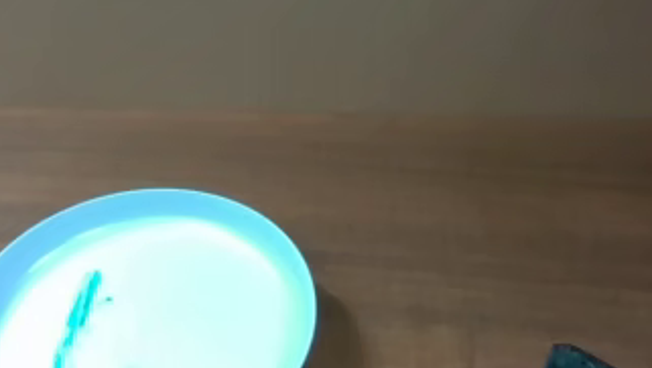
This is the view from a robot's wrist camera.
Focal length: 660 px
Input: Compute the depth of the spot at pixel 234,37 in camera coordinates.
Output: 58.9 cm
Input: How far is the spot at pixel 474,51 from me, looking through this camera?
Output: 59.9 cm
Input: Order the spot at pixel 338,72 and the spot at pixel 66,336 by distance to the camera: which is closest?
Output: the spot at pixel 66,336
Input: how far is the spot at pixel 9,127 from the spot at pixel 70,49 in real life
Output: 9.4 cm
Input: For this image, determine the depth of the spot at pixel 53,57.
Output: 59.7 cm
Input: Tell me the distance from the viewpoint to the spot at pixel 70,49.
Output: 59.4 cm
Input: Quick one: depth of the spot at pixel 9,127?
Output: 58.6 cm
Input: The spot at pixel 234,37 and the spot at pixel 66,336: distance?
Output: 33.5 cm
